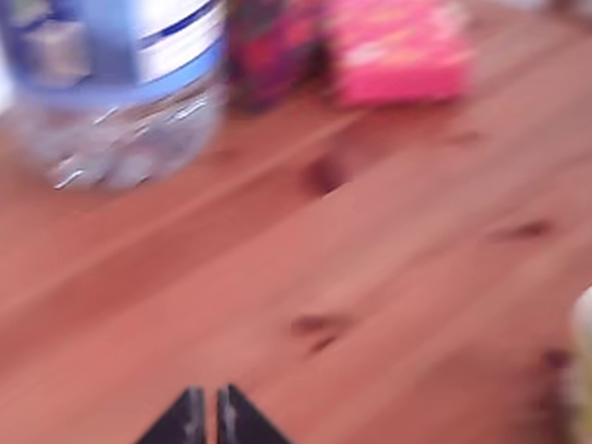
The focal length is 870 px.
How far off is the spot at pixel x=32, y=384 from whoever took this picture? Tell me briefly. About 45.6 centimeters from the camera.
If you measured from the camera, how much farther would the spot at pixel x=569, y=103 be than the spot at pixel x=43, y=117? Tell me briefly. About 14.0 centimeters further away.
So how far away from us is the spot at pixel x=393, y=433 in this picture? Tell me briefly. I'd estimate 44.6 centimeters.
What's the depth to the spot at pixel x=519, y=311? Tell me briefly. I'd say 51.4 centimeters.
